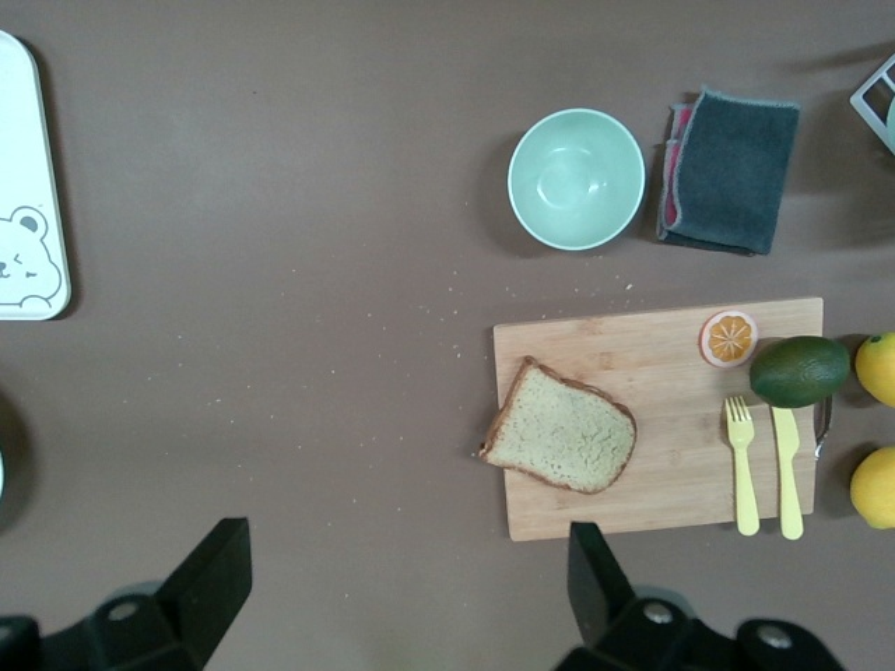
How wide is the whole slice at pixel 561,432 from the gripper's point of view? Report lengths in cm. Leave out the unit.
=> 14.0
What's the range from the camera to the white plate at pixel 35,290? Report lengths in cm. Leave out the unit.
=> 54.3
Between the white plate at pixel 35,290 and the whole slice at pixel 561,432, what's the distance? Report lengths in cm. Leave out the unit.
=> 55.1
